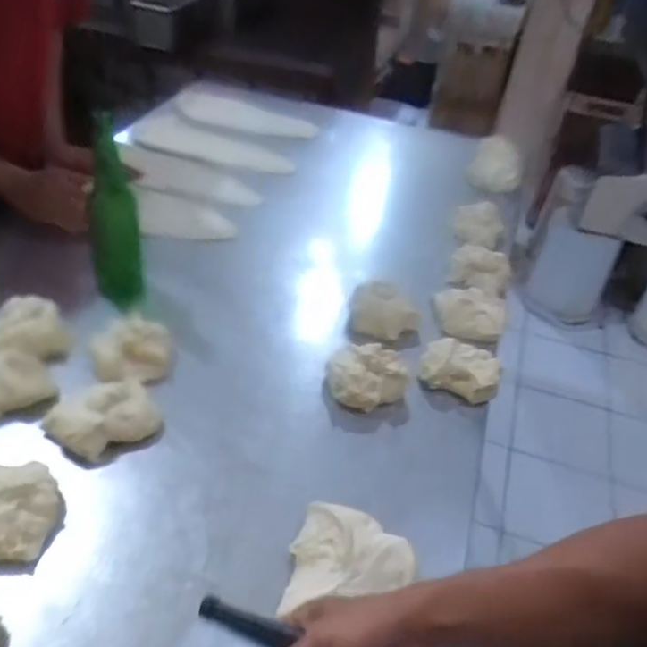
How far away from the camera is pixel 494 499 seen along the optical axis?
1975 mm

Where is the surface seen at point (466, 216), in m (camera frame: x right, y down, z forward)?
(0.291, -0.218, 1.277)

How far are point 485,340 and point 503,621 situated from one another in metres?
0.580

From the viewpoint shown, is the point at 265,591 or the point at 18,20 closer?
the point at 265,591

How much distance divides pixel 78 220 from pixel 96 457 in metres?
0.524

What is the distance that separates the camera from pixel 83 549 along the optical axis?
25.50 inches

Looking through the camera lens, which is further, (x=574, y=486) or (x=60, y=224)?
(x=574, y=486)

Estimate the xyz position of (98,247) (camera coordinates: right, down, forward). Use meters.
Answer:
(-0.351, -0.118, 0.976)

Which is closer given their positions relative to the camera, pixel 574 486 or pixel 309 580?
pixel 309 580

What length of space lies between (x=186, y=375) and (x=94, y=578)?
313 mm

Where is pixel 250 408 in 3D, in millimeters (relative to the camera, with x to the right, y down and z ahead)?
(-98, 114, 838)

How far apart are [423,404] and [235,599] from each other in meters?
0.356

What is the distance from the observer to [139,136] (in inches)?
65.12

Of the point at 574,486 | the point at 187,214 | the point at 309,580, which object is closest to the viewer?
the point at 309,580

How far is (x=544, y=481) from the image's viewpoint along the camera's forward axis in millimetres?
2082

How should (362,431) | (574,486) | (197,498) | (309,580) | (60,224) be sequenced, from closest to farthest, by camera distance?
(309,580), (197,498), (362,431), (60,224), (574,486)

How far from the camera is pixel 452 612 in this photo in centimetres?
47.3

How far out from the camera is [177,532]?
67.1 cm

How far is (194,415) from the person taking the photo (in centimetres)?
81.6

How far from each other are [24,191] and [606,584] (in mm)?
1083

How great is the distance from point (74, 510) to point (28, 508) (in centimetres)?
5.5

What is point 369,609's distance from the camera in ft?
1.582

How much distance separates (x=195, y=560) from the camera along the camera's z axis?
65.4cm
